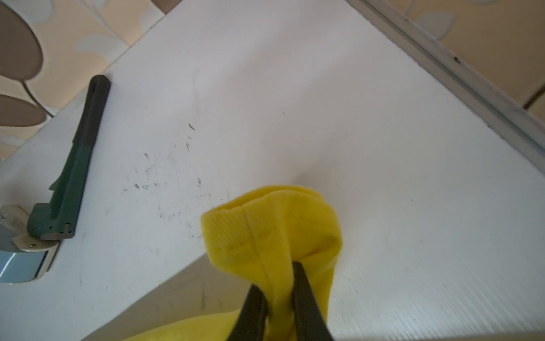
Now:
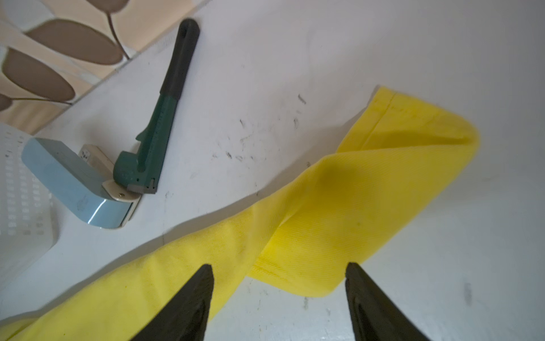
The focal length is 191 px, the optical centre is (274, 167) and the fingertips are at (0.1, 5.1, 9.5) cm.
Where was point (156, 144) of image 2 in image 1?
[70, 190]
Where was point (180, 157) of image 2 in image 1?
[96, 197]
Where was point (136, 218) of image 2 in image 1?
[56, 266]
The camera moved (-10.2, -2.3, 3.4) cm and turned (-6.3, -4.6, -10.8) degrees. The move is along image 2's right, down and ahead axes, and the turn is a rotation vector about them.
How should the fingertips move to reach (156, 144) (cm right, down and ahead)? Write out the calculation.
In image 1: (70, 190)
Lens distortion: small
Corrected for the turn = (70, 190) rotated by (6.3, 4.6, 10.8) degrees = (101, 134)
Parallax in x = 101 - 156 = -55 px
Pixels from centre = 101 - 274 = -173 px
Depth = (focal length * move right - pixels from centre * move ahead) / parallax = (191 * (-10.2) - (-173) * 3.4) / (-55) = (-1948.2 - (-588.2)) / (-55) = -1360 / (-55) = 24.7 cm
Right of the camera: about -15.4 cm
Down from the camera: about -2.8 cm
Offset = (right, down, depth) - fingertips = (-15.4, -2.8, 24.7) - (0.1, 5.1, 9.5) = (-15.5, -7.9, 15.2) cm
Is that point where the fingertips would close? no
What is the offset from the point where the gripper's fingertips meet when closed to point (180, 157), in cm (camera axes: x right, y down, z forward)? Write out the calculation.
In image 1: (96, 197)
Lens distortion: small
Corrected for the turn = (96, 197) rotated by (6.3, 4.6, 10.8) degrees = (123, 145)
Parallax in x = 123 - 180 = -57 px
Pixels from centre = 123 - 274 = -151 px
Depth = (focal length * move right - pixels from centre * move ahead) / parallax = (191 * (-10.2) - (-151) * 3.4) / (-57) = (-1948.2 - (-513.4)) / (-57) = -1434.8 / (-57) = 25.2 cm
Right of the camera: about -12.6 cm
Down from the camera: about -1.3 cm
Offset = (right, down, depth) - fingertips = (-12.6, -1.3, 25.2) - (0.1, 5.1, 9.5) = (-12.7, -6.4, 15.7) cm
Is that point where the fingertips would close? no
